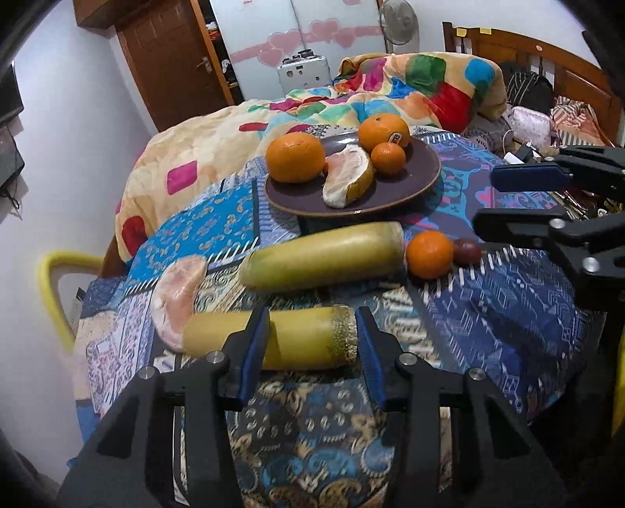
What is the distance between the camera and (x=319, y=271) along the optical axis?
0.151 m

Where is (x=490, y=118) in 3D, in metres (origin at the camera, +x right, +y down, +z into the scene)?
(0.571, -0.430, 0.527)

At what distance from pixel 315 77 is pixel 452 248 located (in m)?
1.736

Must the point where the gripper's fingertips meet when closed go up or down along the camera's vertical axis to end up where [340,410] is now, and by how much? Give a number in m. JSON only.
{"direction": "down", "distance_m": 0.052}

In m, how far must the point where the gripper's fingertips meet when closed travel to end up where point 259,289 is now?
0.049

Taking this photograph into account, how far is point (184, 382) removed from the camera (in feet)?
0.210

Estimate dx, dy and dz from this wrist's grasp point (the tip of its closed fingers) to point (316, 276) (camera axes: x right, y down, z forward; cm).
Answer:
(0.3, -1.9, 2.3)

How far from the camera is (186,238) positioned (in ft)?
0.875

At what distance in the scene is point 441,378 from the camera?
0.066 m

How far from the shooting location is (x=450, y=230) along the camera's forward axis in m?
0.176

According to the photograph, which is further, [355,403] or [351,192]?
[351,192]

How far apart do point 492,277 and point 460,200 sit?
93 mm

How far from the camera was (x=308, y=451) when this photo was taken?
3.77 inches

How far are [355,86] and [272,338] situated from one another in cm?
109.6

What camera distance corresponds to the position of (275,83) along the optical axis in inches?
64.01

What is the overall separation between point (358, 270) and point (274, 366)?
0.077 m

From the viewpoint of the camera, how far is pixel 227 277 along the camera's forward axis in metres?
0.205

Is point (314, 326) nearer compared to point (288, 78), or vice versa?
point (314, 326)

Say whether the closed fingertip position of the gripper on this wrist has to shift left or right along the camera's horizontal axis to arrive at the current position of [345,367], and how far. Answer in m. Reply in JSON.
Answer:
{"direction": "right", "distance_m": 0.019}

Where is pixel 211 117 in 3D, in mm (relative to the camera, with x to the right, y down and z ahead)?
(-394, -520, 767)

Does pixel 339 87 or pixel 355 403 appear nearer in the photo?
pixel 355 403

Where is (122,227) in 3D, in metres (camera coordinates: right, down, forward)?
(-0.540, -0.070, 0.517)

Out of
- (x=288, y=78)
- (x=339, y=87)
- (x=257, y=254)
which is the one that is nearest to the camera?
(x=257, y=254)

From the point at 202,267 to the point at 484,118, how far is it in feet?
2.796

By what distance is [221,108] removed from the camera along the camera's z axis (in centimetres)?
206.7

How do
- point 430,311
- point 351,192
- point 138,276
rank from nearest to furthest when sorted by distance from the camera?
point 430,311 → point 351,192 → point 138,276

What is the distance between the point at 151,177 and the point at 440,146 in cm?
68.4
